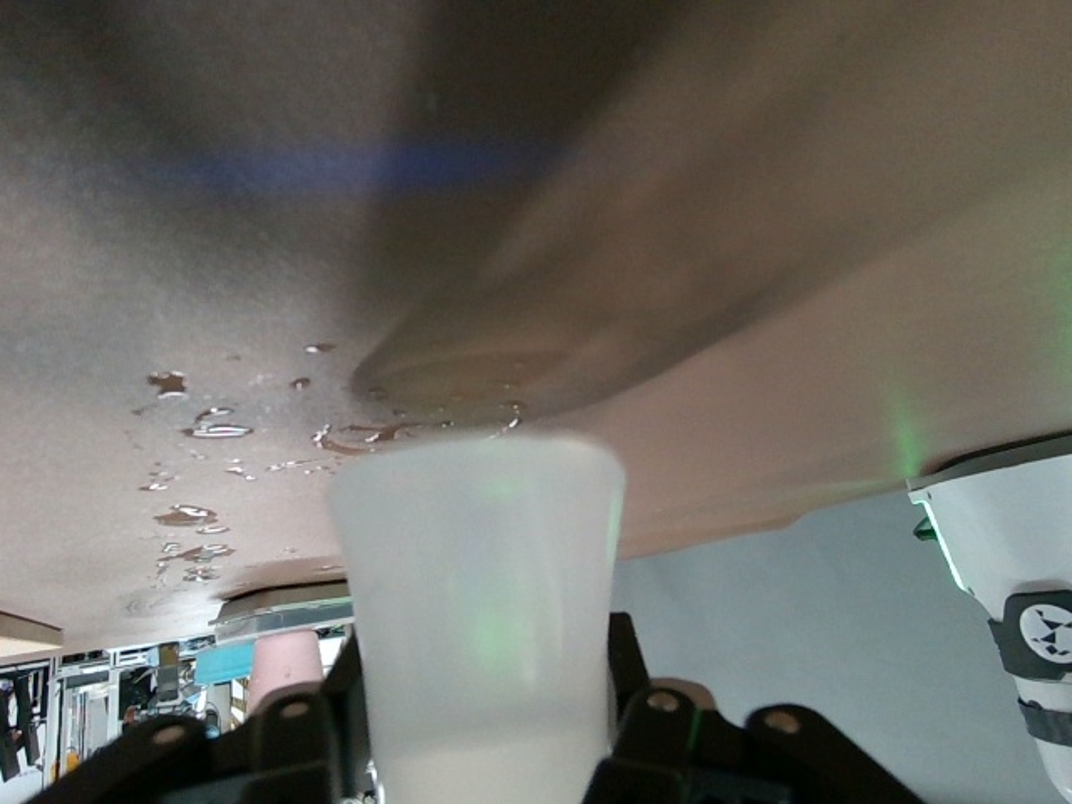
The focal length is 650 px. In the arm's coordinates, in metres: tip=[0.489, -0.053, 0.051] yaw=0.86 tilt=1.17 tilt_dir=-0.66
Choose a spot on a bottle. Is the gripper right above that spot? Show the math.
Bottle: at (479, 622)
Spot straight below the gripper: (472, 431)
Gap right in the picture ≈ 0.001 m
Gap up in the picture ≈ 0.056 m, after correcting for the viewing angle (in raw pixels, the point is below the landing spot)
Picture right, in the arm's axes = (cos(yaw), sin(yaw)) = (cos(0.86), sin(0.86)) = (0.652, 0.758)
Picture up, in the arm's axes = (-sin(yaw), cos(yaw)) = (-0.758, 0.652)
Move = gap right × picture right + gap up × picture up = 0.001 × (0.652, 0.758) + 0.056 × (-0.758, 0.652) = (-0.042, 0.037) m
New position = tip + move = (0.489, -0.053) + (-0.042, 0.037) = (0.447, -0.016) m
Length of the move = √((-0.042)² + 0.037²) = 0.056 m
Lined up (within 0.02 m)? 0.056 ≥ 0.02, so no
